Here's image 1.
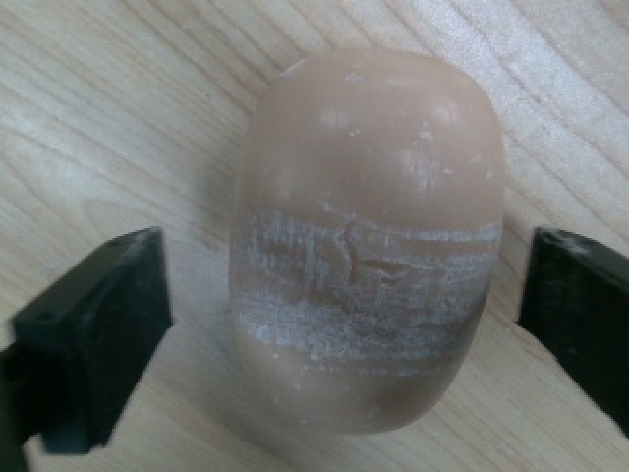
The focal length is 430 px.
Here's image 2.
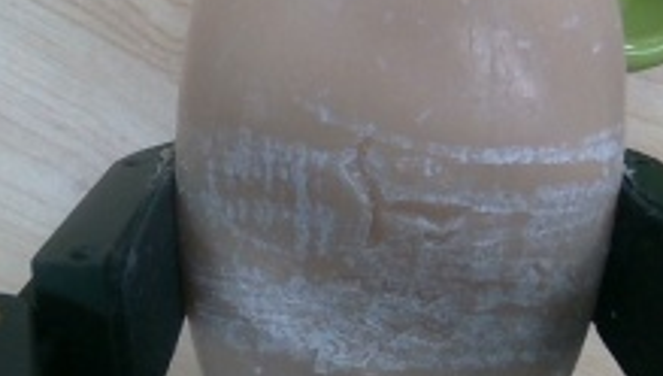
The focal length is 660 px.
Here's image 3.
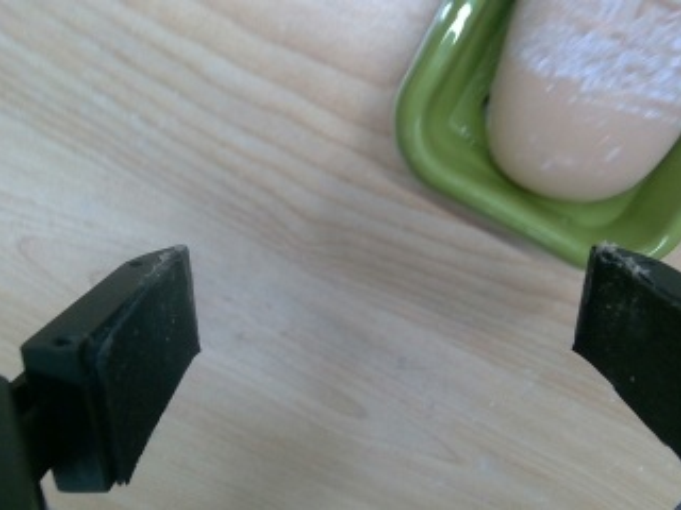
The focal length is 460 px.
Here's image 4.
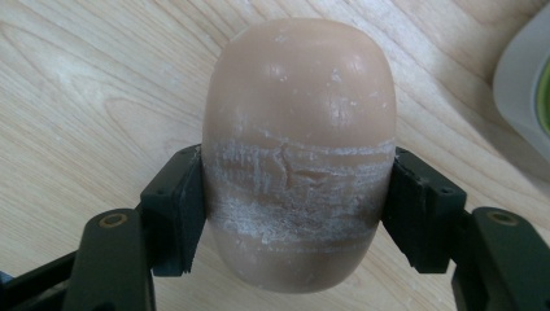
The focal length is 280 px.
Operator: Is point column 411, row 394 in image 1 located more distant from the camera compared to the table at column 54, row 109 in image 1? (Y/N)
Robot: N
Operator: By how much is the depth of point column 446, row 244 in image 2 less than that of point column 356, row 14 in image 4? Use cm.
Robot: 3.2 cm
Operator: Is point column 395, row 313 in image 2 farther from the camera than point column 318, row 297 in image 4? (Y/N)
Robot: N
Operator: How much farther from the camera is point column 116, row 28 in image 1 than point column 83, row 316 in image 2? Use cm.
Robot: 2.8 cm
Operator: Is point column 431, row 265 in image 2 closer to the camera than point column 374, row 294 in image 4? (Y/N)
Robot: Y
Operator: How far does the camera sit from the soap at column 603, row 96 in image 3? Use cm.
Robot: around 11.8 cm
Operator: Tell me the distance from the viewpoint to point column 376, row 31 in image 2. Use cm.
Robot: around 6.6 cm
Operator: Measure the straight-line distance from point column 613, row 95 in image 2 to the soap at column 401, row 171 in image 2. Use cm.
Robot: around 2.8 cm
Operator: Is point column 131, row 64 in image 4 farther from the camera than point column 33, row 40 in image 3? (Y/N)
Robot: N
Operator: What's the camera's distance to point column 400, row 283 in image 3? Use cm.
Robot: around 17.9 cm
